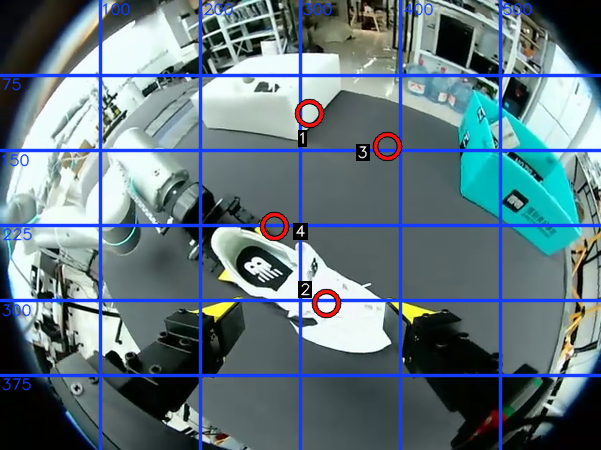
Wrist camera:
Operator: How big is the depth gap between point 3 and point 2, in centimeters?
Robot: 18.3
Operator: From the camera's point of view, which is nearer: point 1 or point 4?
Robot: point 4
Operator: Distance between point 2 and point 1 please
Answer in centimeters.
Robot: 44.2
